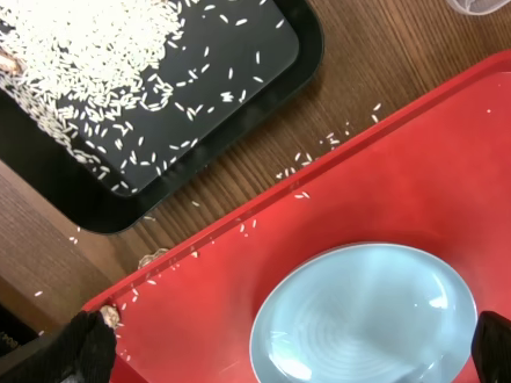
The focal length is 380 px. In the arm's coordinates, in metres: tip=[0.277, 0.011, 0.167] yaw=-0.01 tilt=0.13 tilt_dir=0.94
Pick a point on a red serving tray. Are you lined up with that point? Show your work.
Red serving tray: at (467, 181)
Spot straight below the gripper: (272, 158)
Error right in the picture ≈ 0.143 m
Error up in the picture ≈ -0.018 m
Picture right, in the arm's axes = (cos(yaw), sin(yaw)) = (cos(-0.01), sin(-0.01)) = (1.000, -0.010)
Picture up, in the arm's axes = (-sin(yaw), cos(yaw)) = (0.010, 1.000)
Move = error right × picture right + error up × picture up = 0.143 × (1.000, -0.010) + (-0.018) × (0.010, 1.000) = (0.143, -0.019) m
New position = tip + move = (0.277, 0.011) + (0.143, -0.019) = (0.420, -0.008) m
Distance to move = √(0.143² + (-0.019)²) = 0.144 m
Lined up (within 0.02 m)? 0.144 ≥ 0.02, so no
